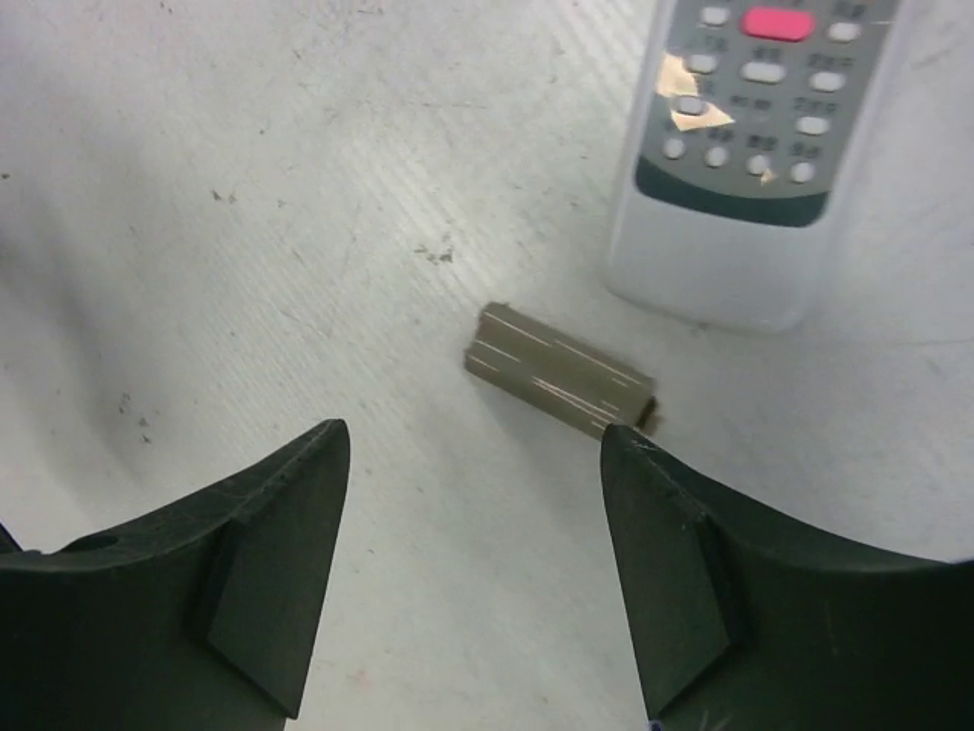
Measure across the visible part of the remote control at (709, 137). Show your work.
True size ~ 5.3 cm
Endpoints: (630, 118), (855, 172)
Apparent size = sqrt((855 - 630)**2 + (172 - 118)**2) = 231 px
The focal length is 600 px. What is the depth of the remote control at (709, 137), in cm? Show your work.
Depth = focal length * true size / apparent size = 600 * 5.3 / 231 = 13.8 cm
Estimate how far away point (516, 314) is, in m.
0.182
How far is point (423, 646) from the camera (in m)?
0.229
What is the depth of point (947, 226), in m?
0.145
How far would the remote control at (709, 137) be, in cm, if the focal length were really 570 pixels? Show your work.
Depth = focal length * true size / apparent size = 570 * 5.3 / 231 = 13.1 cm
